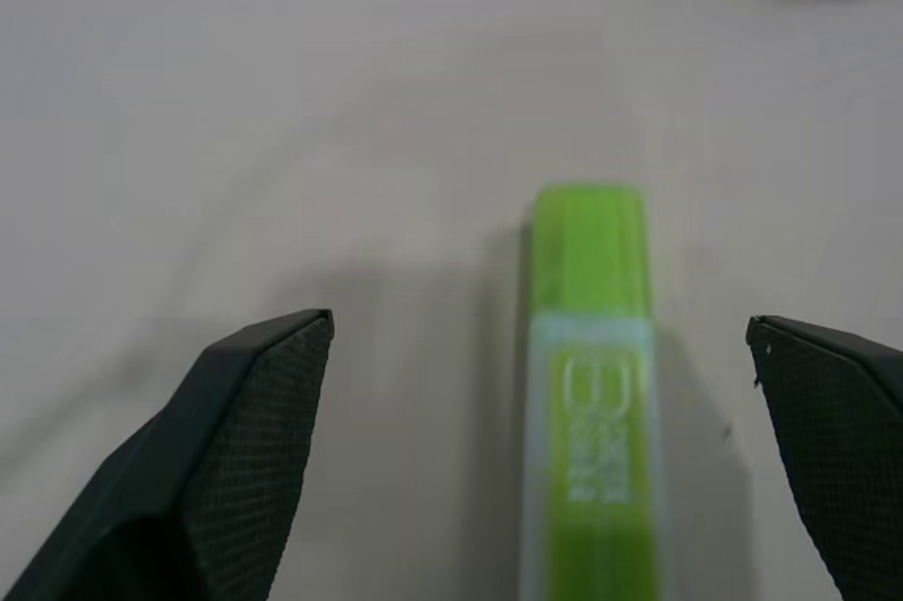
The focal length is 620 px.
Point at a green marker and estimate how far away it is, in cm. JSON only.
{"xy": [594, 575], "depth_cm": 9.6}
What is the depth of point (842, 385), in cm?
7.6
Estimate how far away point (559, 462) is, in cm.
10.5
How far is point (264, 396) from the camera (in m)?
0.07
